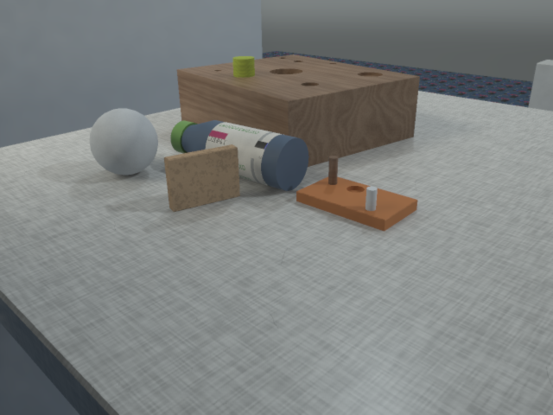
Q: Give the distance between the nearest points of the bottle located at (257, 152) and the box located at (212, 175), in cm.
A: 1.2
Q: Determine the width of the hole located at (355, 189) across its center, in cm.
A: 1.4
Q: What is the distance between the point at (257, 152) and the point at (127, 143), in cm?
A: 10.8
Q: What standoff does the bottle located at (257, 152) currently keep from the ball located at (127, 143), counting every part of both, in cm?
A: 1.5
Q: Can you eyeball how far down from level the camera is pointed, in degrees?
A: 25
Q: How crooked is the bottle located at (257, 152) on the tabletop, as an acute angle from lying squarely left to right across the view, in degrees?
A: 39
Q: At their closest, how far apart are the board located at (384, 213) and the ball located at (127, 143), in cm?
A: 13.3
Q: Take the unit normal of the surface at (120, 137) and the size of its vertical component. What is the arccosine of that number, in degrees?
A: 65
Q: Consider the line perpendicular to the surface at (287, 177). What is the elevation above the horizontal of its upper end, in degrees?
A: 0
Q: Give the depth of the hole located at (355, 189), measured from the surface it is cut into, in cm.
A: 0.4
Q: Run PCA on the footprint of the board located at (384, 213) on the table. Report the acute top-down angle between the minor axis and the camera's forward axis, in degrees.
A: 42
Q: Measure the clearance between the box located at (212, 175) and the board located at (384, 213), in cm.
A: 4.5
